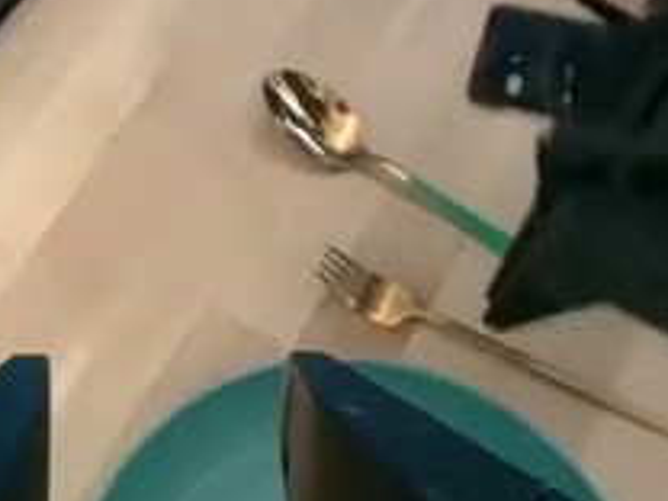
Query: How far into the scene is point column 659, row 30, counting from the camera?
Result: ~420 mm
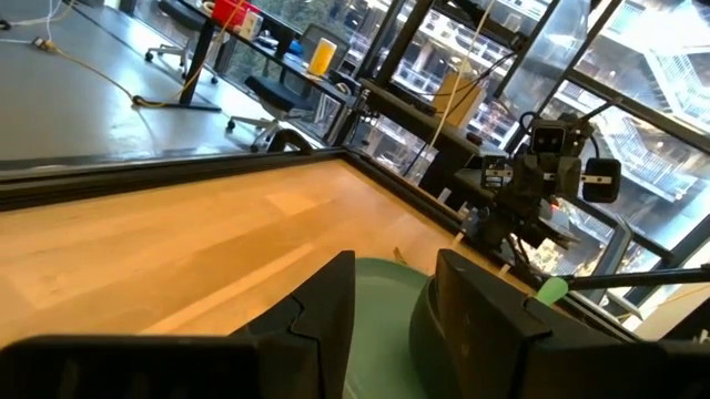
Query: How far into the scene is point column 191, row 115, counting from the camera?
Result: ~2936 mm
